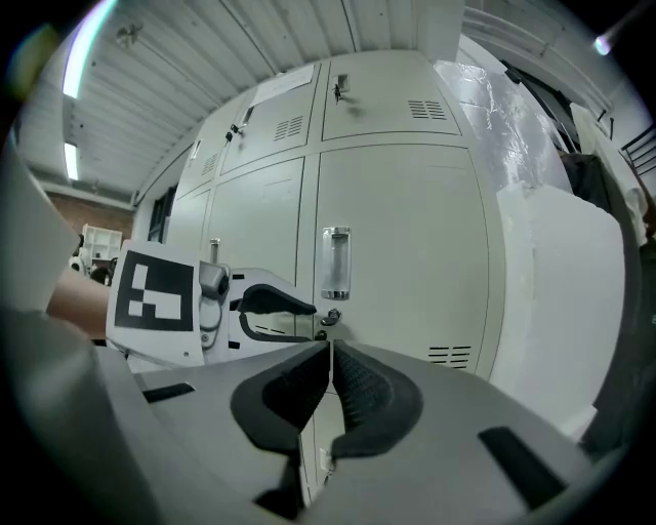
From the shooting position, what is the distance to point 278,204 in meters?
0.264

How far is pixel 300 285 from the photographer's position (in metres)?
0.242

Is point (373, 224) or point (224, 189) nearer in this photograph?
point (373, 224)

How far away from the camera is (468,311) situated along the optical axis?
17.1cm

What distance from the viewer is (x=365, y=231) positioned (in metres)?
0.220

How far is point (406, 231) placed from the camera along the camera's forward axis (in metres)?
0.204

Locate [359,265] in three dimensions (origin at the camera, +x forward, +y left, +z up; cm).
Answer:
(22.0, -4.1, -0.1)

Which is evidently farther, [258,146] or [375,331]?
[258,146]

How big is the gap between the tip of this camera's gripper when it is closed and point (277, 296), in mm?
93

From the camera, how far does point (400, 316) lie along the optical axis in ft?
0.655

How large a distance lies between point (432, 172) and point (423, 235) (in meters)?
0.105

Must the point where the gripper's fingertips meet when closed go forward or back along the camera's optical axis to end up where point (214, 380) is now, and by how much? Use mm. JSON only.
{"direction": "back", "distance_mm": 62}

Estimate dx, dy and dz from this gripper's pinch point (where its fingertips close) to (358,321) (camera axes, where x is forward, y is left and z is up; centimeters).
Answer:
(10.9, -4.7, -2.9)

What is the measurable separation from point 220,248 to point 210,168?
0.284 m

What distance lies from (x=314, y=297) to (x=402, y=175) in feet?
0.765

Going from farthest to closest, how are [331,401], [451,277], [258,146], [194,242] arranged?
[194,242], [258,146], [331,401], [451,277]

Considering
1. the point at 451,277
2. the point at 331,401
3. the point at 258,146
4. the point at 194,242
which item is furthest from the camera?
the point at 194,242

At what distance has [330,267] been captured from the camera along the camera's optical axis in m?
0.231

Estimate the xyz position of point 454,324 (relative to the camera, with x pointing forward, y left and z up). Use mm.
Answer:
(177, -175, -85)

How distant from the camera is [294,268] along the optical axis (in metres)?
0.247

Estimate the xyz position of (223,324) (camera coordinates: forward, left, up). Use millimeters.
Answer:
(120, 97, -55)

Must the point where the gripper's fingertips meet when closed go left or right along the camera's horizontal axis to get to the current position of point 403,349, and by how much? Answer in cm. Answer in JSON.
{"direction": "right", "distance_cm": 11.1}

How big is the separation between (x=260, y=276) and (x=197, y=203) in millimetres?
404

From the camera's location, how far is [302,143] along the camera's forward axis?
261 mm

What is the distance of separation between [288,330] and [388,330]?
0.525 ft

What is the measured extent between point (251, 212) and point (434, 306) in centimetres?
35.3

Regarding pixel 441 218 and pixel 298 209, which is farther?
pixel 298 209
